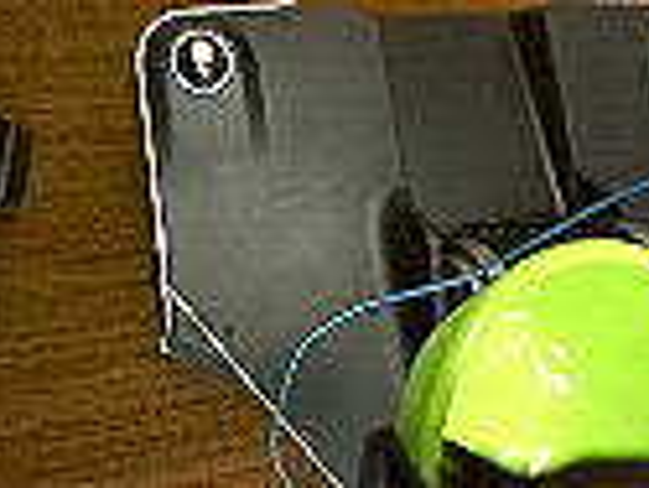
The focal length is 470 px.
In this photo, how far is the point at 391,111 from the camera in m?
0.45

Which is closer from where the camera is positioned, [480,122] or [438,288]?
[438,288]

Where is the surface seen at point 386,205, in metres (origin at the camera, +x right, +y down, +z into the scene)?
(0.057, -0.036, 0.433)

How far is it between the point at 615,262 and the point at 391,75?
16.65 inches

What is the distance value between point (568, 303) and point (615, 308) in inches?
0.49

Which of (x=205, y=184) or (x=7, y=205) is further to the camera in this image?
(x=7, y=205)

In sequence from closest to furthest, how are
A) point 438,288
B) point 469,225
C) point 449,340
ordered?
point 449,340
point 438,288
point 469,225

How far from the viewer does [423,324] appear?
41.3 centimetres

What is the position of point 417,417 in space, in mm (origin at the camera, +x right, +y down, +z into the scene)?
(27, 50, 136)

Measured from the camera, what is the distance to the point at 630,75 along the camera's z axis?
1.726ft

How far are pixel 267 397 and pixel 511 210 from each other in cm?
31.6

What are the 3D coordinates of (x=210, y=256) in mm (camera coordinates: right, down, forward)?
(-97, 11, 400)

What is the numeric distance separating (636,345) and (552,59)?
0.46 m

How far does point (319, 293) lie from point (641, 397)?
0.931 ft

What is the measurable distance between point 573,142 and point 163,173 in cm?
41.7

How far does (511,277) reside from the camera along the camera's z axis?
126 mm

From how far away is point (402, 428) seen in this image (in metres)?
0.14

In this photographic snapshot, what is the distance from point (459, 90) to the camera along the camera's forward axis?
51.7cm

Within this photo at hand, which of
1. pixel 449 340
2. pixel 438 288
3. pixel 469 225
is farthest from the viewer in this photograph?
pixel 469 225

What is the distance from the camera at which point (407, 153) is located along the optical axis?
0.49m

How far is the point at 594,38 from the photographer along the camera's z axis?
0.52m

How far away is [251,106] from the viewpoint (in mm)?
426

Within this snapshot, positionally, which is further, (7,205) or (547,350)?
(7,205)
